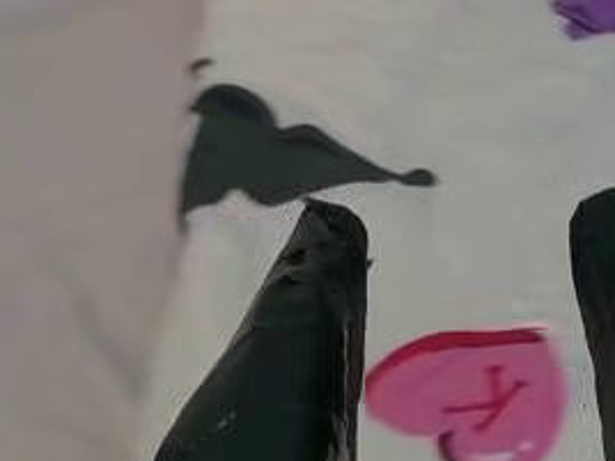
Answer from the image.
<question>I want to know how far the spot at pixel <19, 267> is from the camera. In cm, please. A rough figure will do.</question>
<answer>roughly 53 cm</answer>
<question>Give me the depth of the spot at pixel <604, 129>. In cm, please. A rough figure will do.</question>
<answer>roughly 43 cm</answer>
<question>hey which is further back, the spot at pixel <425, 42> or the pink heart at <466, 404></question>
<answer>the spot at pixel <425, 42></answer>
